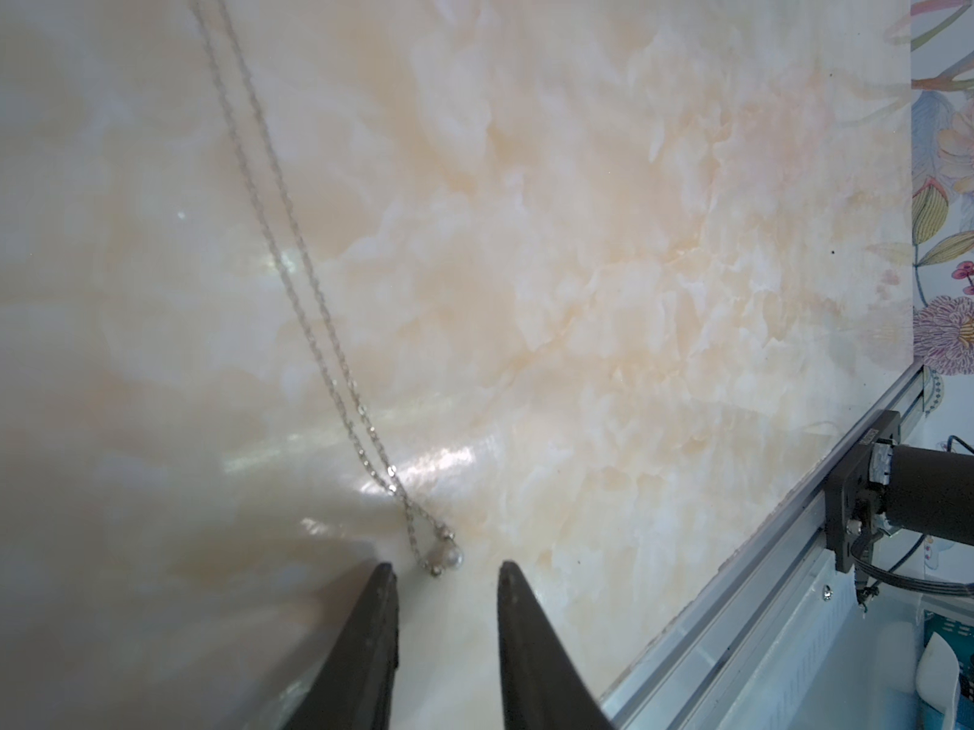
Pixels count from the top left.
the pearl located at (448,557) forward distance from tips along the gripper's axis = 11 mm.
